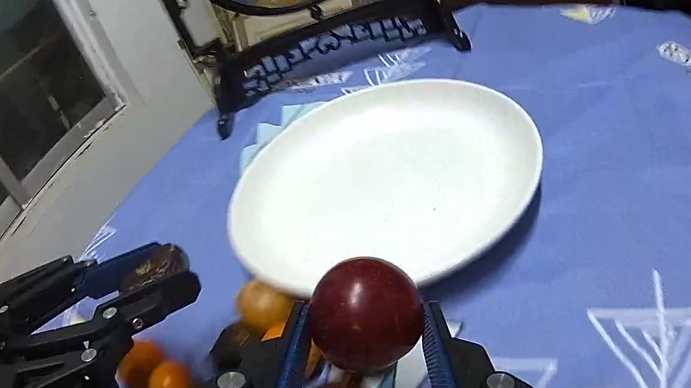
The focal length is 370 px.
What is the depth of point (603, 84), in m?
0.322
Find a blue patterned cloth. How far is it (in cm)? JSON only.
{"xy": [670, 271], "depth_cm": 17.4}
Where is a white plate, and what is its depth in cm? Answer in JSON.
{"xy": [413, 174], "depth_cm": 30.8}
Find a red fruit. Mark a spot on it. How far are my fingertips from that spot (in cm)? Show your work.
Where the fingertips would meet: pixel (370, 320), depth ~ 12.9 cm
Red fruit: pixel (366, 318), depth ~ 10.6 cm
Ahead = object depth - fingertip depth = 10.6 - 12.9 = -2.3 cm
Right of the fingertips ~ -0.2 cm
Down from the fingertips ~ -0.7 cm
Straight-line distance = sqrt(ahead**2 + right**2 + down**2) = sqrt((-2.3)**2 + (-0.2)**2 + (-0.7)**2) = 2.4 cm
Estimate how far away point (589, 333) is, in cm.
17.4
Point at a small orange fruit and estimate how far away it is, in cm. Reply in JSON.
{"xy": [169, 382], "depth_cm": 20.1}
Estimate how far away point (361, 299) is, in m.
0.108
